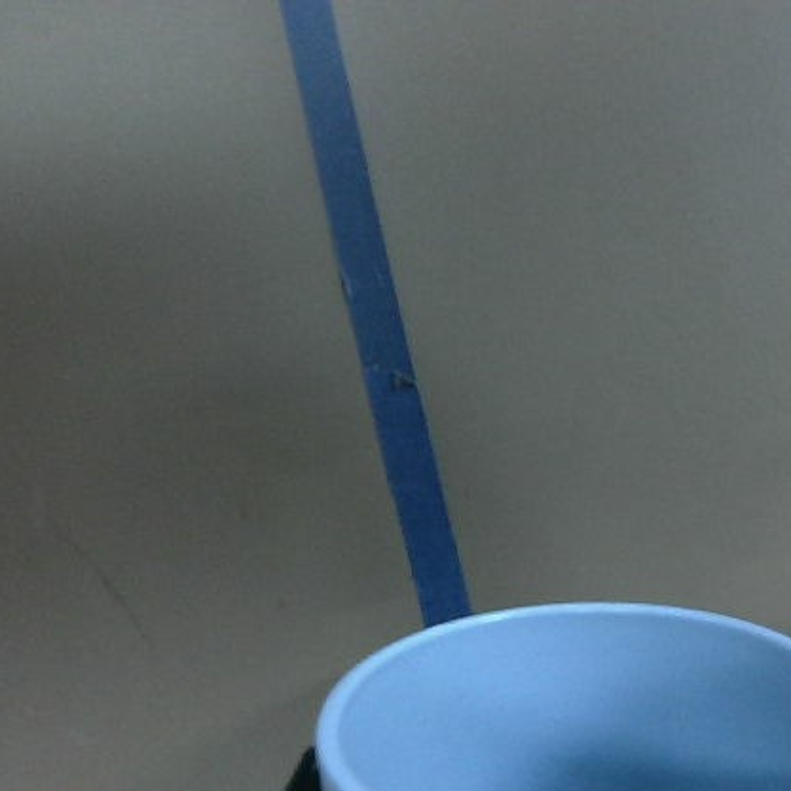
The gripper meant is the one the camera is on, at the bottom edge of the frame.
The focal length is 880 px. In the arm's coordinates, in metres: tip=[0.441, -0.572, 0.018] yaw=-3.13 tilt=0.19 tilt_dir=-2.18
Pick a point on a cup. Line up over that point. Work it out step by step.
Cup: pixel (556, 757)
Spot straight below the gripper: (577, 775)
Error right in the picture ≈ -0.003 m
Error up in the picture ≈ 0.003 m
Picture right, in the arm's axes = (cos(yaw), sin(yaw)) = (cos(-3.13), sin(-3.13)) = (-1.000, -0.012)
Picture up, in the arm's axes = (-sin(yaw), cos(yaw)) = (0.012, -1.000)
Move = error right · picture right + error up · picture up = -0.003 · (-1.000, -0.012) + 0.003 · (0.012, -1.000) = (0.003, -0.003) m
New position = tip + move = (0.441, -0.572) + (0.003, -0.003) = (0.444, -0.575) m
Length of the move = √(0.003² + (-0.003)²) = 0.004 m
Lined up before moving (within 0.02 m)? 0.004 < 0.02, so yes
